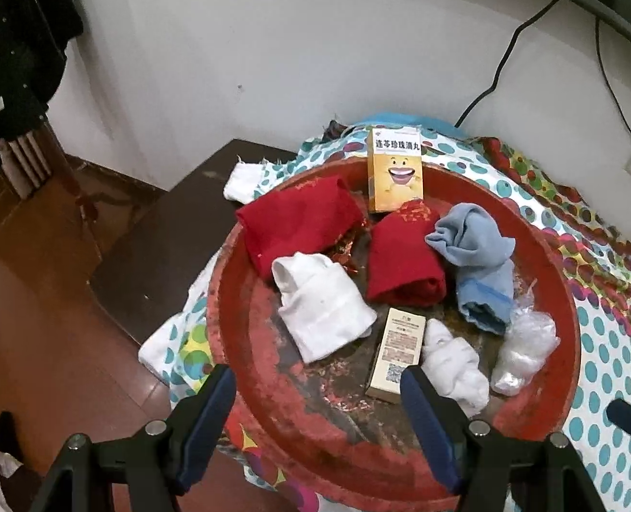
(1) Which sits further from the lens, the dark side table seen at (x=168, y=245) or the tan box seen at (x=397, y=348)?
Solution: the dark side table
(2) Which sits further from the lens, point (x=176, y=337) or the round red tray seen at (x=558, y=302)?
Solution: point (x=176, y=337)
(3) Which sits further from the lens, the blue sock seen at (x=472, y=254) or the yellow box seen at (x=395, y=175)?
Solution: the yellow box
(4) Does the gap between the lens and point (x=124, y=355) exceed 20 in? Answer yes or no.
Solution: yes
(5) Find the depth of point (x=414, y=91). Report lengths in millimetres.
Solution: roughly 396 mm
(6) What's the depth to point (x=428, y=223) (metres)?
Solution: roughly 0.231 m
